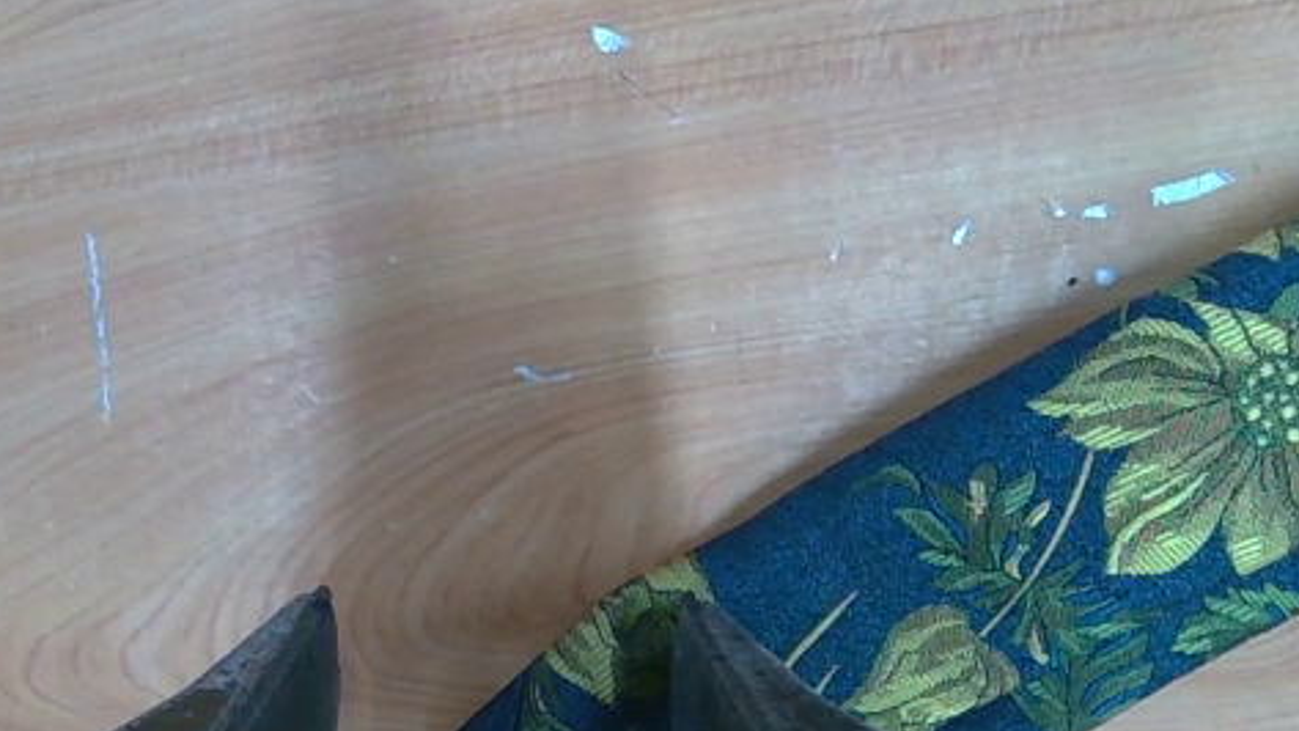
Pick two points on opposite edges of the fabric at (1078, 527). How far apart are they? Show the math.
Actual size ≈ 4.2 cm
Edge pixels: (996, 381), (1166, 682)
Size in the image = √((1166 − 996)² + (682 − 381)²) = 346 px
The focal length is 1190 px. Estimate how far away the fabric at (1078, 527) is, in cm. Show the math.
Depth = focal length × actual size ÷ size in the image = 1190 × 4.2 ÷ 346 = 14.4 cm
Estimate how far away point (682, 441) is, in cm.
14.9
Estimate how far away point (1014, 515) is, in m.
0.14
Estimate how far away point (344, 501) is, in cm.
15.3
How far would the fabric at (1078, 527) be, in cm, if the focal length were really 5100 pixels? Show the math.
Depth = focal length × actual size ÷ size in the image = 5100 × 4.2 ÷ 346 = 61.9 cm
